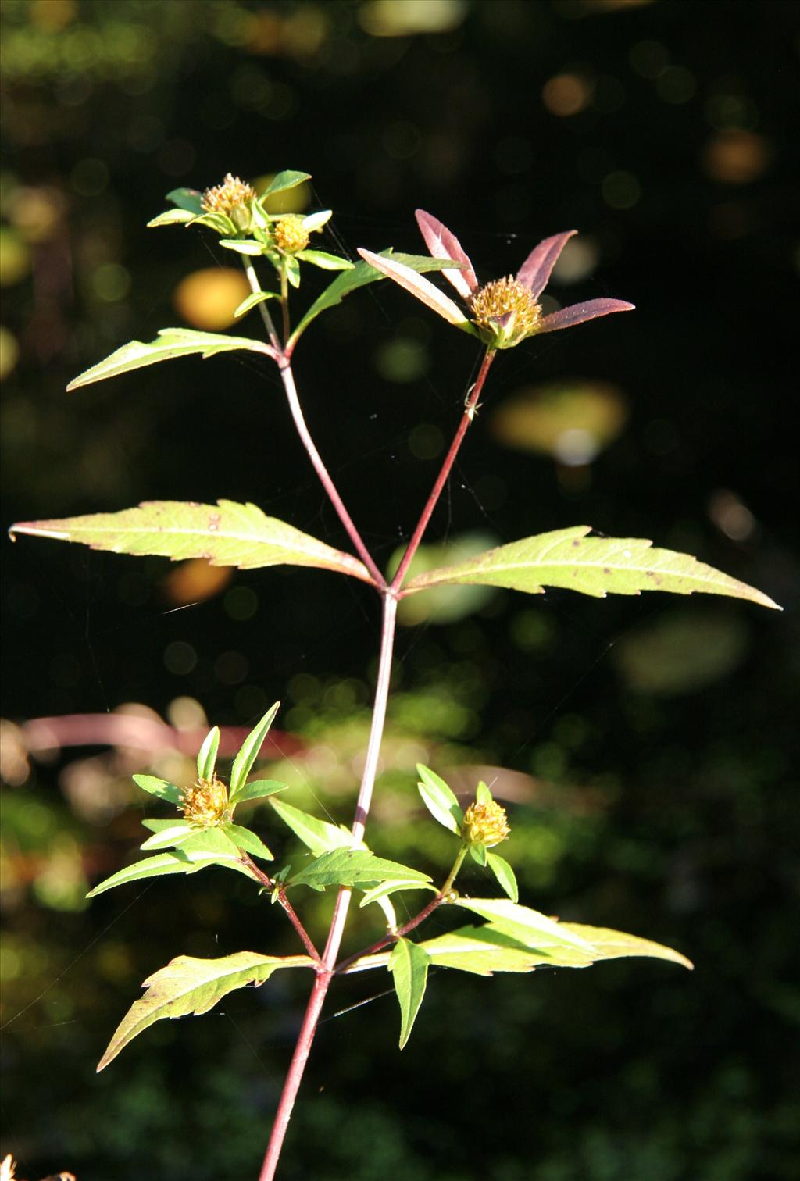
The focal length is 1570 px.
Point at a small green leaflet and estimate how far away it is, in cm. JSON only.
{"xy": [587, 569], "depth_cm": 27.9}
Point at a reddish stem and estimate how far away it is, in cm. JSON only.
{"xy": [443, 472], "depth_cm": 27.1}
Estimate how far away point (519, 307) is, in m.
0.269
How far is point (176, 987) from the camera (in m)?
0.254
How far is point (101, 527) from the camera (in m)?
0.273
